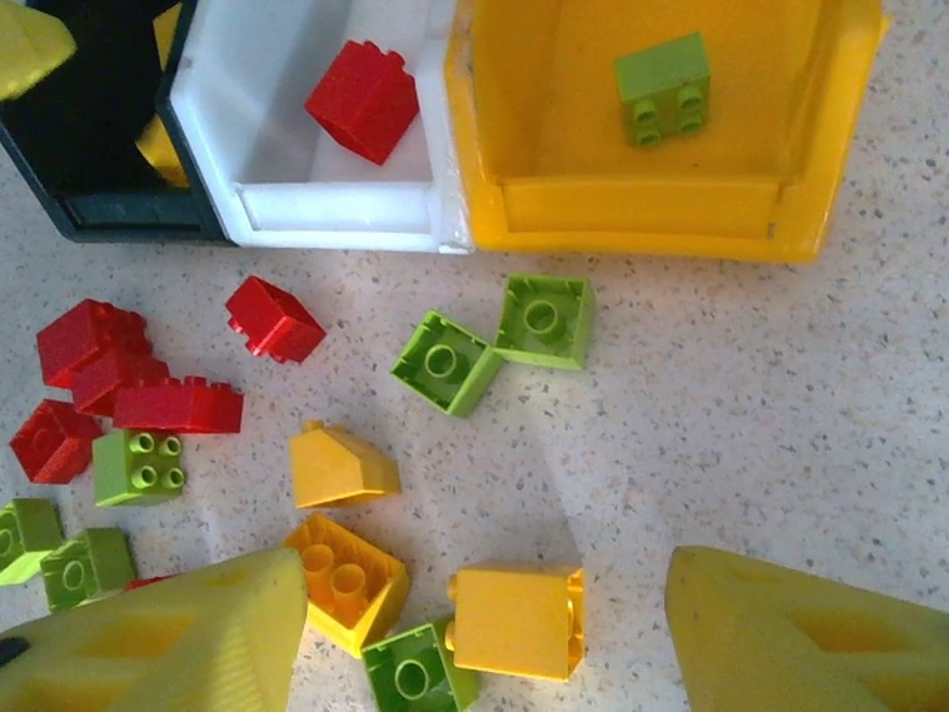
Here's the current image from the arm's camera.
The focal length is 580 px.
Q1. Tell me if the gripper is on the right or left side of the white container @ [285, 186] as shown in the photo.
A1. right

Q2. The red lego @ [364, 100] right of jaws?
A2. nope

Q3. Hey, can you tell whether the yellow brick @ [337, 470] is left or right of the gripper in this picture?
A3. left

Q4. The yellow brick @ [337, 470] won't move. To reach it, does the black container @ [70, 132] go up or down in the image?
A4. down

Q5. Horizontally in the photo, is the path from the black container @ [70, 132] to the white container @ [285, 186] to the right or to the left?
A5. right

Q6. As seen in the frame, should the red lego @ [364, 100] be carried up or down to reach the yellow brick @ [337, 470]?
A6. down

